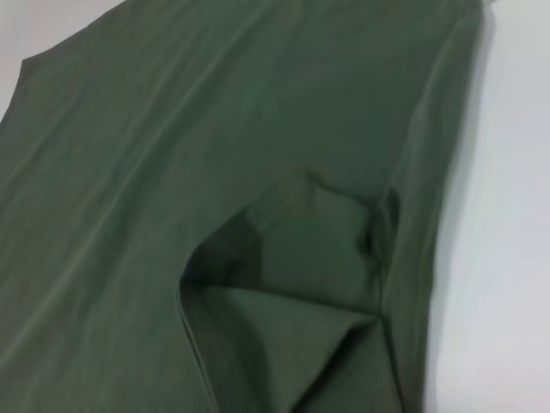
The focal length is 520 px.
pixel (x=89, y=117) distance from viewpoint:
50.0 cm.
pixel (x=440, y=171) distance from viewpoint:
25.8 cm.
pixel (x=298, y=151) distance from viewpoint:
31.9 cm.
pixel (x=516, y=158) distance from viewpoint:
24.3 cm.
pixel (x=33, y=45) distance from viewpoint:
71.2 cm.
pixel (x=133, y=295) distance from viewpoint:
32.2 cm.
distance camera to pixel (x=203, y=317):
28.0 cm.
